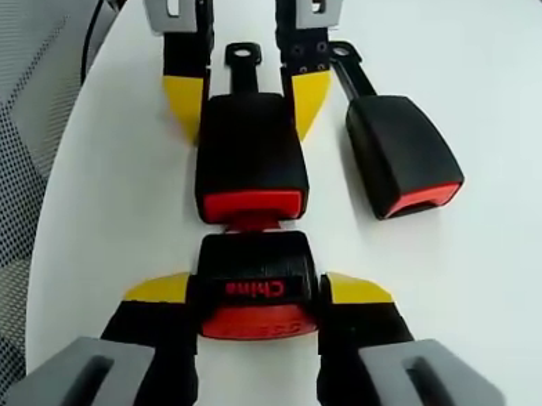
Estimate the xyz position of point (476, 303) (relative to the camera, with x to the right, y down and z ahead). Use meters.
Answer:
(0.120, 0.064, 0.135)

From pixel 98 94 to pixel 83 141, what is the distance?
1.86 inches

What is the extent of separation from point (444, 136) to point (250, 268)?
0.565 feet

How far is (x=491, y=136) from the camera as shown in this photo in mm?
196

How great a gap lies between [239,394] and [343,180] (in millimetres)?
126

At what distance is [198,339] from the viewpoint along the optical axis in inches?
4.84

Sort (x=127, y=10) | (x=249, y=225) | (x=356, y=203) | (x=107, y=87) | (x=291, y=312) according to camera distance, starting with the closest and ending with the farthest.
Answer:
1. (x=291, y=312)
2. (x=249, y=225)
3. (x=356, y=203)
4. (x=107, y=87)
5. (x=127, y=10)

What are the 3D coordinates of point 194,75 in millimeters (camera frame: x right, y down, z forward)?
(-35, -59, 124)

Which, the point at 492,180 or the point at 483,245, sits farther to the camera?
the point at 492,180

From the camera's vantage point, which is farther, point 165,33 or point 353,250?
point 353,250

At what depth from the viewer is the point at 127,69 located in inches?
7.90

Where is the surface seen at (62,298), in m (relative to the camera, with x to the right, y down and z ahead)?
(-0.106, 0.056, 0.121)

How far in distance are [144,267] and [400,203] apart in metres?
0.13

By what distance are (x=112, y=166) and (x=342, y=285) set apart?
0.470 ft

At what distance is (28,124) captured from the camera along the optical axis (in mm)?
158

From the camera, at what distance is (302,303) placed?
0.11 meters

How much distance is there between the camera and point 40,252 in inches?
5.12

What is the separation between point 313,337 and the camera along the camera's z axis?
0.418ft

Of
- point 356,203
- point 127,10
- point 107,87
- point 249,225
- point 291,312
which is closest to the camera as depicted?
point 291,312

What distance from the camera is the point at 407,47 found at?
0.794 feet

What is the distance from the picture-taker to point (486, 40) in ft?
0.93

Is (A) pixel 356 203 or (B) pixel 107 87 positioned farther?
(B) pixel 107 87

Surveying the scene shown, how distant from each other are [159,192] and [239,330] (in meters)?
0.09
